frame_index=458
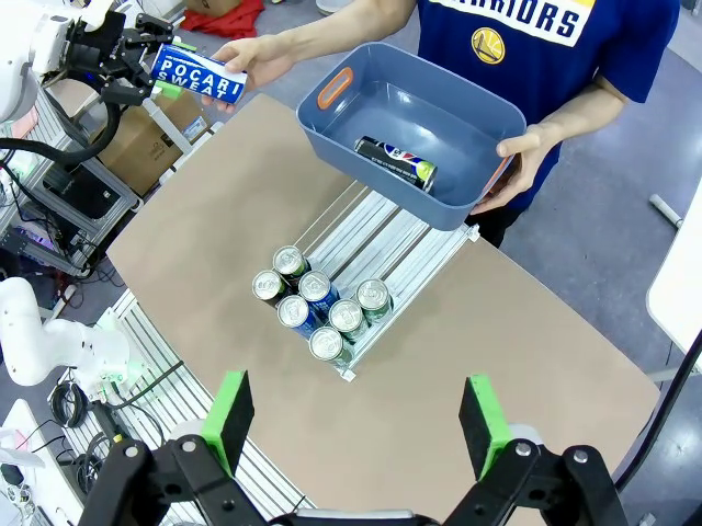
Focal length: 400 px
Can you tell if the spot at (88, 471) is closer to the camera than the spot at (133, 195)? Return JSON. {"value": true}
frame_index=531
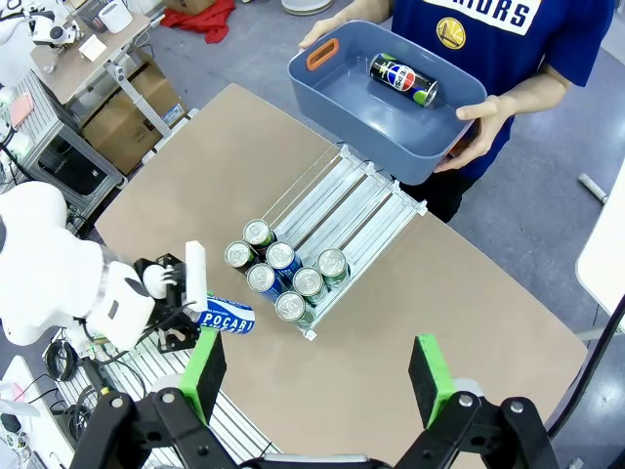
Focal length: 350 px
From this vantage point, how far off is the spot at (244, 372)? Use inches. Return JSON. {"value_in": 27.9}
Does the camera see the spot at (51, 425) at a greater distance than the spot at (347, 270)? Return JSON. {"value": true}
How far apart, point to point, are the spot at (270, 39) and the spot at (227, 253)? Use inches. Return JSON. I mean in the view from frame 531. {"value_in": 83.3}
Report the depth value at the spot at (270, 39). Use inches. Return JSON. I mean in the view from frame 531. {"value_in": 86.3}
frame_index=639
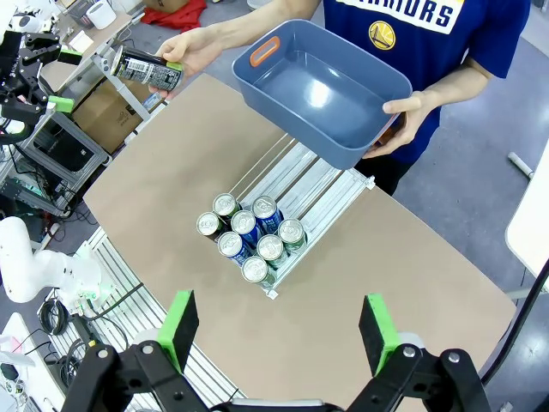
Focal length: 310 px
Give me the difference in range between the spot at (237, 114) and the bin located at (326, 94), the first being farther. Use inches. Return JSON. {"value_in": 12.3}
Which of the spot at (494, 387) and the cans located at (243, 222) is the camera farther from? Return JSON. {"value": "spot at (494, 387)"}
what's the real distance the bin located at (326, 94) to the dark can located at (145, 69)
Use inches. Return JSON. {"value_in": 13.5}
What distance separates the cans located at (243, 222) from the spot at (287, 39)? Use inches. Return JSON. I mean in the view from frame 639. {"value_in": 15.3}
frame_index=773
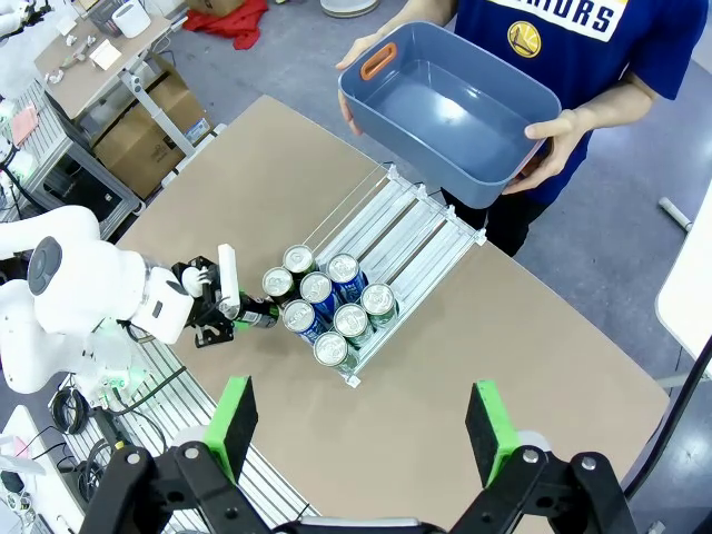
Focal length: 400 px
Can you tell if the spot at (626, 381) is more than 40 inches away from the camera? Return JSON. {"value": false}
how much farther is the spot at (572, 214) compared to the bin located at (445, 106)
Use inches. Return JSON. {"value_in": 41.8}
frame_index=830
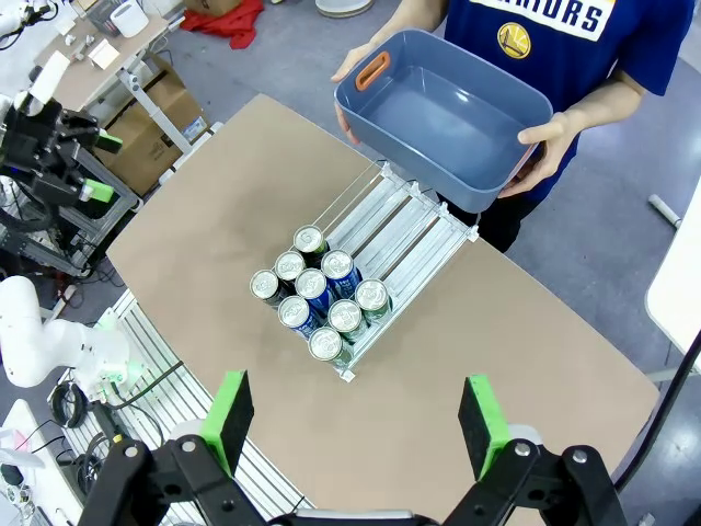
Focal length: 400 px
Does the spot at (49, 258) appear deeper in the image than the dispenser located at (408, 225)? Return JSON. {"value": true}
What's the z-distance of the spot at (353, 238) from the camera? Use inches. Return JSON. {"value_in": 31.1}
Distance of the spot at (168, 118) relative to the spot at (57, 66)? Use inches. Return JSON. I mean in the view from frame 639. {"value_in": 44.4}
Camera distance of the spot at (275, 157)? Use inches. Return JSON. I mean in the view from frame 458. {"value_in": 35.1}
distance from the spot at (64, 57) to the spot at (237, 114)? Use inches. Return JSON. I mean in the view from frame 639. {"value_in": 23.2}
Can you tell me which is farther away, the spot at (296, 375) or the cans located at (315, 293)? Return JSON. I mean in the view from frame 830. {"value": "spot at (296, 375)"}
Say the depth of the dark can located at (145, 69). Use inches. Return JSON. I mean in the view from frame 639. {"value_in": 16.7}
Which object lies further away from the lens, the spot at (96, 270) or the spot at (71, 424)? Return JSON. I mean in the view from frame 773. {"value": "spot at (71, 424)"}
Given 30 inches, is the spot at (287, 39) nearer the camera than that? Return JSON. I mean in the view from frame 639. {"value": true}
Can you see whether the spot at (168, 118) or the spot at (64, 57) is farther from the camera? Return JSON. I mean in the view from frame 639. {"value": "spot at (168, 118)"}
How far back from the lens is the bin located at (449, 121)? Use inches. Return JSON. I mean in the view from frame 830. {"value_in": 23.2}
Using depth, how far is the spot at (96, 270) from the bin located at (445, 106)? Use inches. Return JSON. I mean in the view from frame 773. {"value_in": 21.9}
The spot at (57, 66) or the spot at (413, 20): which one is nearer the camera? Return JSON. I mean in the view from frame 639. {"value": "spot at (413, 20)"}
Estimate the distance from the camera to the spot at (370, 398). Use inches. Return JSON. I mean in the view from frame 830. {"value_in": 27.3}
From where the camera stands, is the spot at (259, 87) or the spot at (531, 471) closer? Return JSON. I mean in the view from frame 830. {"value": "spot at (531, 471)"}
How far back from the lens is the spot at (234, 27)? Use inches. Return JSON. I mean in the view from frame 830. {"value_in": 89.4}
